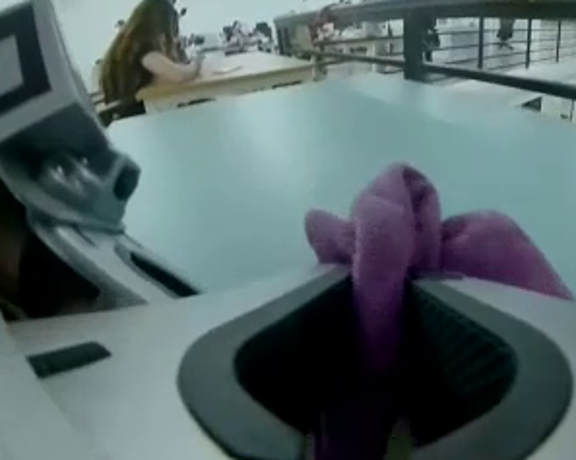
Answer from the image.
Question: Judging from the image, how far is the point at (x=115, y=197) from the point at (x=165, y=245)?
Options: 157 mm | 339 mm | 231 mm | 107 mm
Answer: 157 mm

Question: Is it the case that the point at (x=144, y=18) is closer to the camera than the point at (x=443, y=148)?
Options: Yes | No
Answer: No

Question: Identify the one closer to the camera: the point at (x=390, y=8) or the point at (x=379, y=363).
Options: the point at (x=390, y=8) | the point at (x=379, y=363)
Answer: the point at (x=379, y=363)

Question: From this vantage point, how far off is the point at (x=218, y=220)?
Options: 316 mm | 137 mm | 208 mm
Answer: 316 mm

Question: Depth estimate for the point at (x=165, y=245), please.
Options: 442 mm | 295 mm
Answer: 295 mm

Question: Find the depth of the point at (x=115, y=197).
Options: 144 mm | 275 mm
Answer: 144 mm

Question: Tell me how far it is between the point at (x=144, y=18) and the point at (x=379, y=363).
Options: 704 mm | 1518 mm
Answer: 1518 mm

